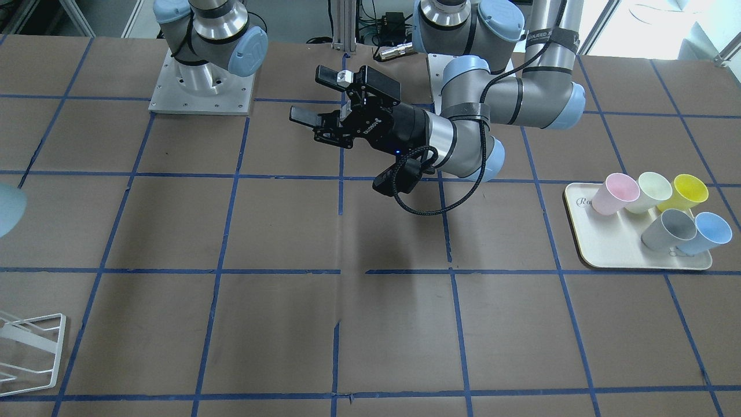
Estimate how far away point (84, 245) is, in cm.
85.6
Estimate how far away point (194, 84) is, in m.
1.039
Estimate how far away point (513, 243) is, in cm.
90.4
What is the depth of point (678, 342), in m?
0.811
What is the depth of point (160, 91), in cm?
106.9
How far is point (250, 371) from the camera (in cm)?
74.7
